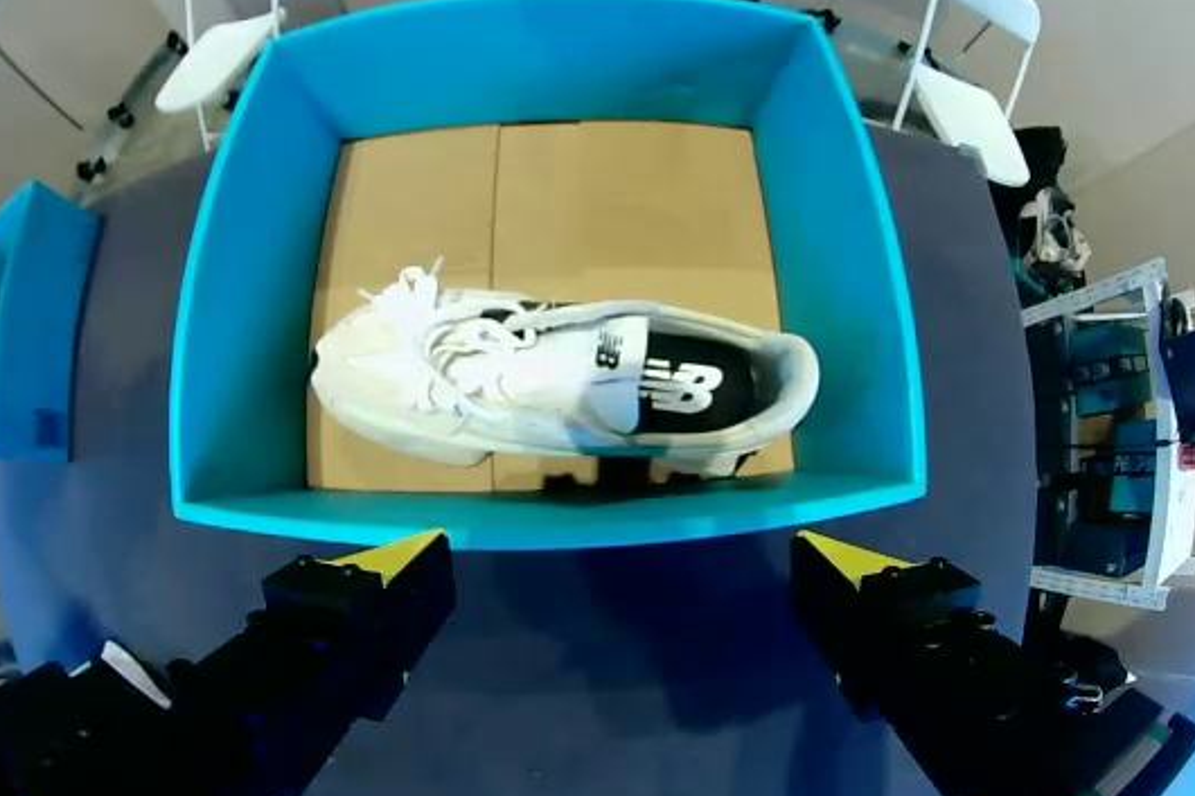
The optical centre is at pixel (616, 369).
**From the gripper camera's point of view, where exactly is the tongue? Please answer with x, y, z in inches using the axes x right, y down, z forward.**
(-0.8, 0.1, 8.3)

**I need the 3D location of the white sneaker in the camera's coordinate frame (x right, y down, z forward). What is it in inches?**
(-3.2, 0.2, 8.8)

